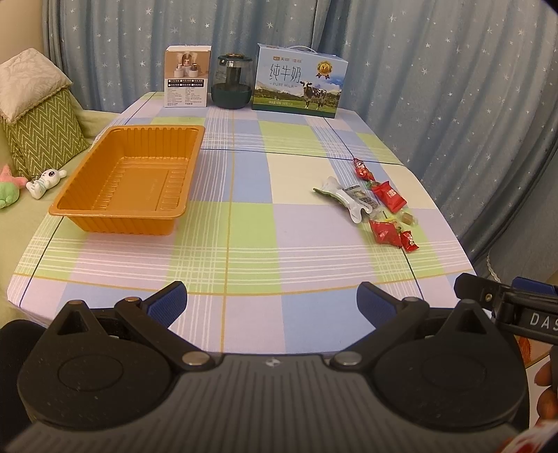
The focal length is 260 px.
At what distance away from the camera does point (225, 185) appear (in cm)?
46.8

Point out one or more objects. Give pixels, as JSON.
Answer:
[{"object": "orange tray", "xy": [171, 209]}]

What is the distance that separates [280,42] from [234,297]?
0.883m

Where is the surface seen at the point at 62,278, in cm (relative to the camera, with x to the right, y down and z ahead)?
(-29.3, 8.1, 27.0)

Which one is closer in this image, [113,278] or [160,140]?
[113,278]

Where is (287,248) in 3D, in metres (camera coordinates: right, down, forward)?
(0.021, 0.042, 0.381)

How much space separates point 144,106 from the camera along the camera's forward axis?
27.28 inches

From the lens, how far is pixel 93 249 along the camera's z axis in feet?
1.031

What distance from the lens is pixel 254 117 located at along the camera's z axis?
0.706 meters

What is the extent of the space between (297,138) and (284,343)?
1.683 feet

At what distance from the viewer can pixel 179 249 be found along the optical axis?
34.8 centimetres

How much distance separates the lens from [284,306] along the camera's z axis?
312 millimetres

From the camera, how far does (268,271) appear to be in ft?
1.138

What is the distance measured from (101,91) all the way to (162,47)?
47.1 cm

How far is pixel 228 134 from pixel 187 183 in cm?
30.2

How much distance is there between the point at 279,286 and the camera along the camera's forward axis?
13.08 inches

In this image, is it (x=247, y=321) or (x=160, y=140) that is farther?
(x=160, y=140)

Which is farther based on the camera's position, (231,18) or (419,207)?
(231,18)
